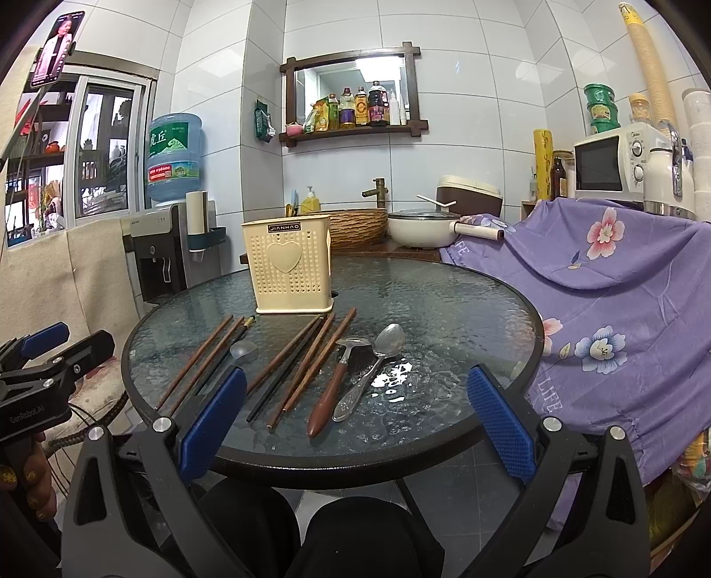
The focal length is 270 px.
> Guess how far point 233,321 is from the lens.
(1) 233 millimeters (2) 425 millimeters
(2)
> Where along the depth axis is point 320,451, counting from the camera?
(1) 181 millimeters (2) 56 millimeters (3) 122 millimeters (4) 83 millimeters
(1)
> What is the distance between the camera and point 440,295?
(1) 309 millimeters (2) 511 millimeters
(2)
> I'd like to know the distance between point 381,299 and point 401,100.
(1) 1170 millimeters (2) 783 millimeters (3) 524 millimeters
(1)
> From the camera's point of view, which is nearer: point 381,299 or point 373,481?
(1) point 381,299 (2) point 373,481
(2)
